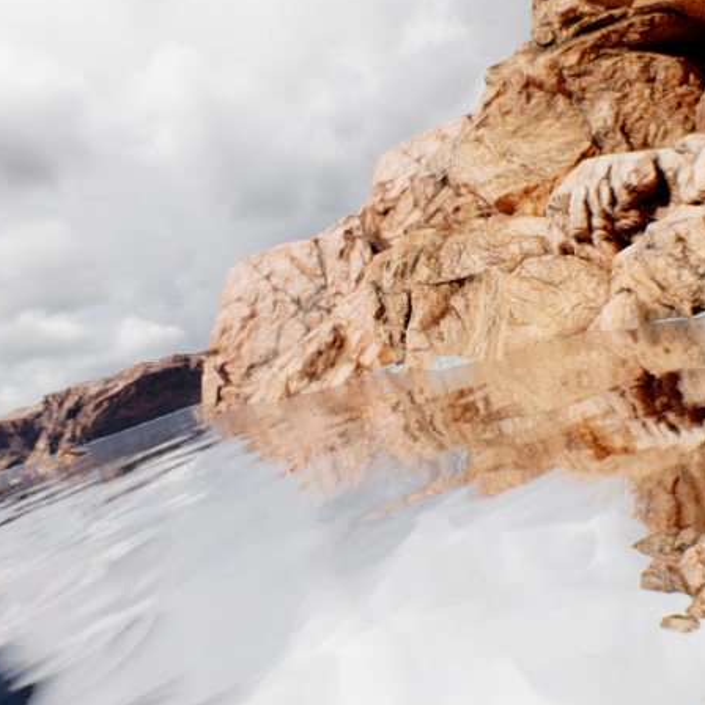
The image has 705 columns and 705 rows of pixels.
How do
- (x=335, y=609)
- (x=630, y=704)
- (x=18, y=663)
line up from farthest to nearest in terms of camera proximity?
1. (x=18, y=663)
2. (x=335, y=609)
3. (x=630, y=704)

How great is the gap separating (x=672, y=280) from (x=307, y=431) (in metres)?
28.0

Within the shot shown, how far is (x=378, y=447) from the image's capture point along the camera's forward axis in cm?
2741

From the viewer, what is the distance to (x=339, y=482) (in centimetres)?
2385

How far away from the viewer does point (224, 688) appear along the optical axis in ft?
39.3

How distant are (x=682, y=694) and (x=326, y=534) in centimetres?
1220

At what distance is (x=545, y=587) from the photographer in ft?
36.0

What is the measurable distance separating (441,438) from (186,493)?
690 inches

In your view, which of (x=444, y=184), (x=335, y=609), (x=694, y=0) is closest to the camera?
(x=335, y=609)

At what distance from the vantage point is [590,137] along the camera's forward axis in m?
43.3

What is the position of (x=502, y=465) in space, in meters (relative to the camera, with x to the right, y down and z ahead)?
(5.51, 3.95, 18.50)

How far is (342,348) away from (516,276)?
1221 inches

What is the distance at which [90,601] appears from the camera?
20.4 m

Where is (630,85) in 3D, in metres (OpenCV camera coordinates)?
(23.56, -22.58, 38.67)

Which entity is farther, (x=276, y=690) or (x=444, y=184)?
(x=444, y=184)

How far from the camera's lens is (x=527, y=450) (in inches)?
743

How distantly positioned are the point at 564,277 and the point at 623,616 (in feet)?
130

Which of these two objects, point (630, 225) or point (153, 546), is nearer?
point (153, 546)

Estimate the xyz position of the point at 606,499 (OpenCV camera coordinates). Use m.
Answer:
(6.76, 3.81, 13.44)

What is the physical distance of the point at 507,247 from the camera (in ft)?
163

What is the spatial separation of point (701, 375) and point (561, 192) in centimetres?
2789

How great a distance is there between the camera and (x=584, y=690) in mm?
8286

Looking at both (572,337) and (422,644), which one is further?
(572,337)
